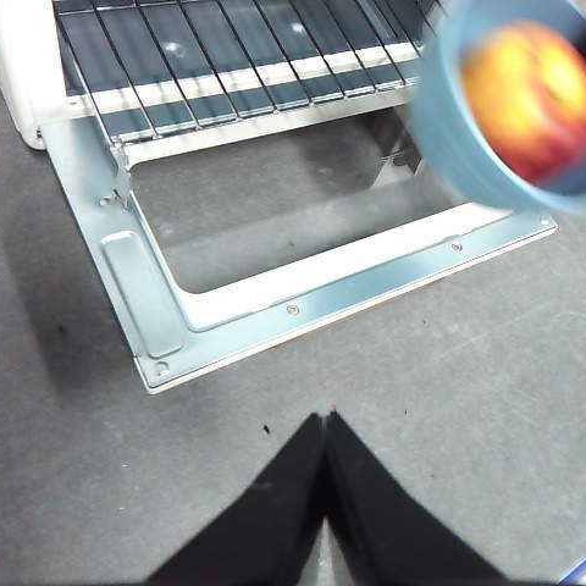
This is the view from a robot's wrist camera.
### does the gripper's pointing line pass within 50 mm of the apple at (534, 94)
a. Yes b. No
b

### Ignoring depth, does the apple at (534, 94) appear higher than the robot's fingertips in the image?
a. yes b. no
a

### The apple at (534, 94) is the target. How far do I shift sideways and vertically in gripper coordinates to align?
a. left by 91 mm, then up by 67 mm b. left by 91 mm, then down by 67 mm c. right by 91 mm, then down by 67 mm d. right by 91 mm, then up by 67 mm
d

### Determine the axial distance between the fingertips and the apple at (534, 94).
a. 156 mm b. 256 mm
a

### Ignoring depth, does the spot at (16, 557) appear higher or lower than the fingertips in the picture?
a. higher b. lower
b

